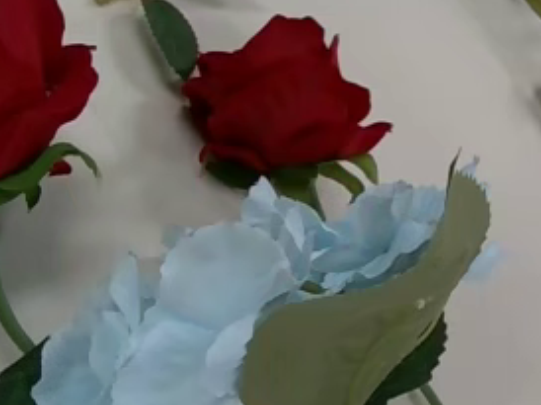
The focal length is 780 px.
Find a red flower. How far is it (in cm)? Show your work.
Pixel: (285, 95)
Edge pixels: (205, 144), (341, 74)
Size in pixels = √((341 − 205)² + (144 − 74)²) = 153 px
Actual size ≈ 6.5 cm
Distance from the camera = focal length × actual size / size in pixels = 780 × 6.5 / 153 = 33.1 cm
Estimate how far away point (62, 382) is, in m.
0.21
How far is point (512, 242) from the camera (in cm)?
52.7
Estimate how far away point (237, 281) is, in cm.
20.6
